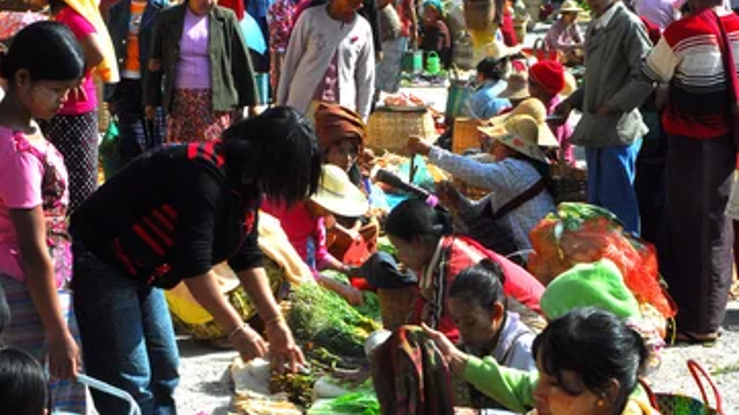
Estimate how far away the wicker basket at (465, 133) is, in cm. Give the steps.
Edge pixels: (465, 117), (465, 154)
Physical size ≈ 26.5 cm
Size in pixels = 154 − 117 = 37 px
Focal length ≈ 1580 px
Depth = focal length × physical size ÷ size in pixels = 1580 × 26.5 ÷ 37 = 1131.6 cm
